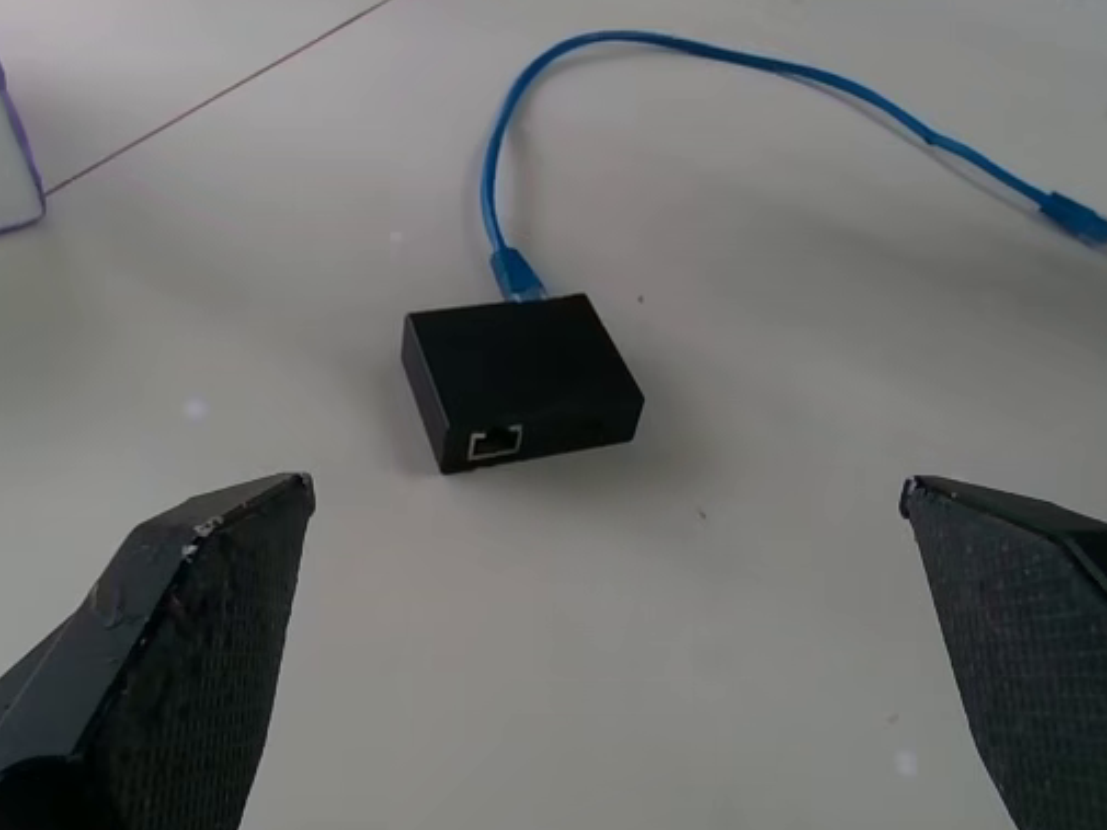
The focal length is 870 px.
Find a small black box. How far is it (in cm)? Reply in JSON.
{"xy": [518, 382], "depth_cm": 21.5}
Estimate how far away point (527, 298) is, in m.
0.247
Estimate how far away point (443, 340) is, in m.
0.219
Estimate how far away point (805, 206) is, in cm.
31.1
